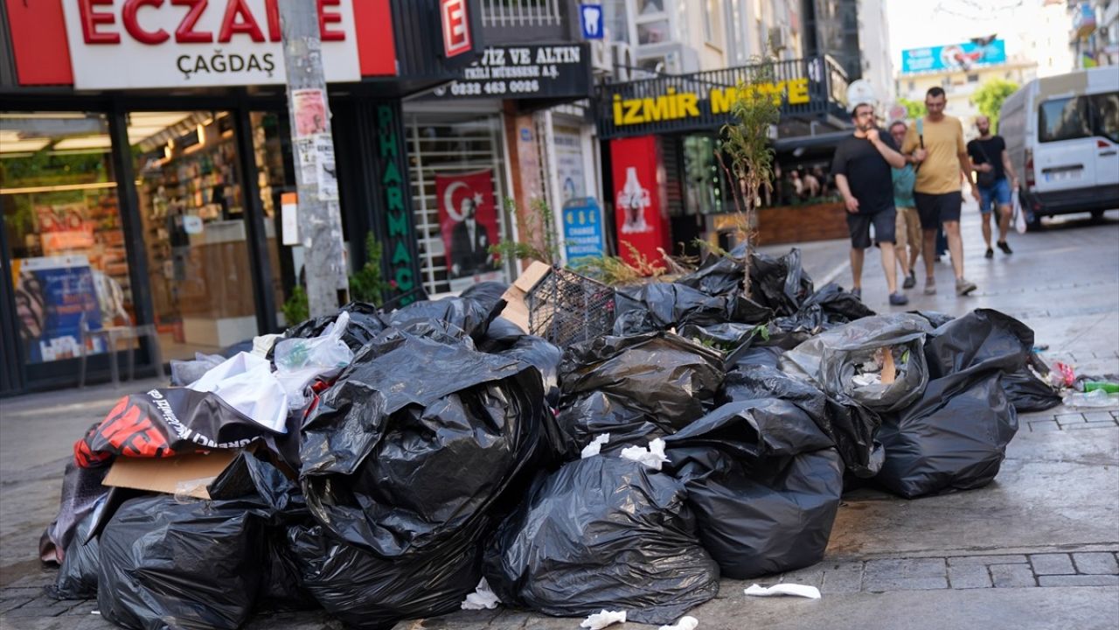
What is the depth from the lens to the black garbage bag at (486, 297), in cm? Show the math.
Opposite edges: (468, 287), (500, 303)
True span parallel to the image plane: about 21.1 cm
Span in pixels = sqrt((500 - 468)^2 + (303 - 287)^2) = 36 px
Focal length: about 1080 px
Depth = focal length * true span / span in pixels = 1080 * 21.1 / 36 = 633.0 cm
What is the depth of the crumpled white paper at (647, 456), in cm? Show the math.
Opposite edges: (619, 456), (665, 442)
True span parallel to the image plane: about 16.9 cm
Span in pixels = sqrt((665 - 619)^2 + (456 - 442)^2) = 48 px
Depth = focal length * true span / span in pixels = 1080 * 16.9 / 48 = 380.2 cm
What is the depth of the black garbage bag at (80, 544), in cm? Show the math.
Opposite edges: (102, 498), (94, 599)
True span parallel to the image plane: about 39.9 cm
Span in pixels = sqrt((102 - 94)^2 + (599 - 498)^2) = 101 px
Depth = focal length * true span / span in pixels = 1080 * 39.9 / 101 = 426.7 cm
